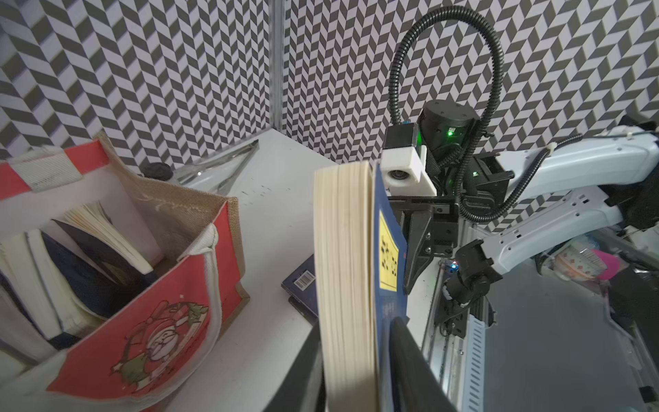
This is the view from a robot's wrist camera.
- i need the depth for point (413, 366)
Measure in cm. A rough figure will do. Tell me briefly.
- Point (413, 366) lies at roughly 7cm from the camera.
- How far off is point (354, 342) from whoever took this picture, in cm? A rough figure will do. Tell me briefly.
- The range from the camera to point (354, 342) is 7cm.
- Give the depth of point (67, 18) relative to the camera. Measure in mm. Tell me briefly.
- From where the picture was taken, point (67, 18) is about 372mm away.
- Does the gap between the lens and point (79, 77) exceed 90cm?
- No.
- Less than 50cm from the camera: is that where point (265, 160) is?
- No.
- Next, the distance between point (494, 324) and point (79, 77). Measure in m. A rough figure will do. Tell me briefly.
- The estimated distance from point (79, 77) to point (494, 324) is 0.96m.
